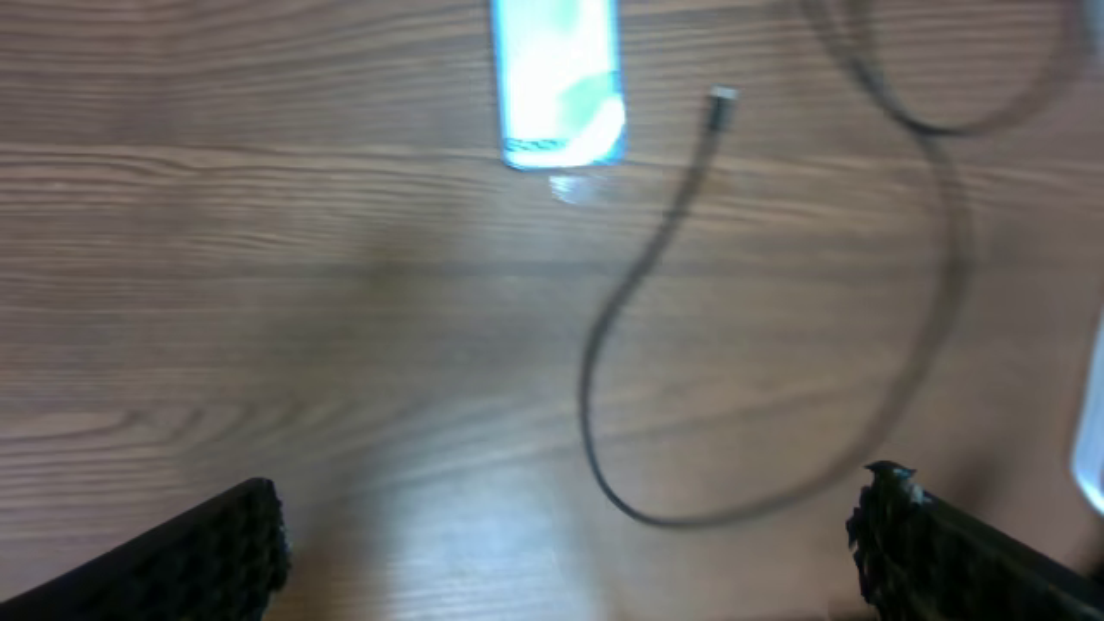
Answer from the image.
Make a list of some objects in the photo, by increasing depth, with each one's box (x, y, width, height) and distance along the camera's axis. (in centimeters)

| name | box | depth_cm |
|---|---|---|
| smartphone | [492, 0, 134, 169] | 35.6 |
| black cable | [799, 0, 291, 138] | 41.5 |
| black cable | [578, 0, 478, 530] | 42.2 |

